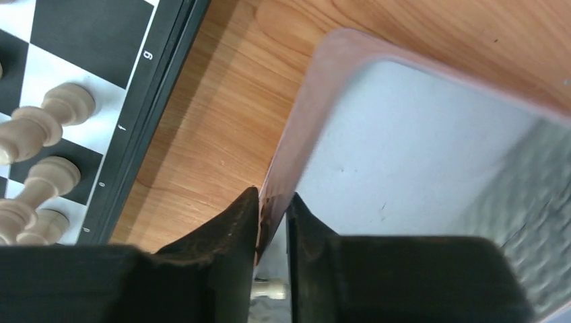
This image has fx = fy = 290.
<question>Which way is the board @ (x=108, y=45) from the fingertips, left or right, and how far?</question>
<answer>6.0 cm left</answer>
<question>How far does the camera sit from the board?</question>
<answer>10.7 cm</answer>
